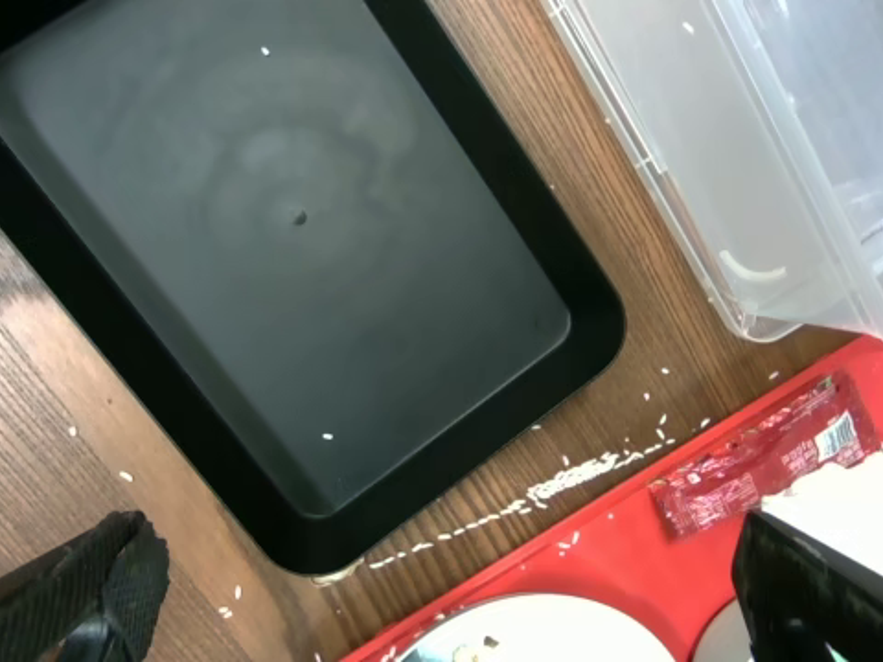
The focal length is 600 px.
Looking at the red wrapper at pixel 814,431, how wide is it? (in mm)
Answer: around 36 millimetres
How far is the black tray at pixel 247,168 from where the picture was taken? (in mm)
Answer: around 275 millimetres
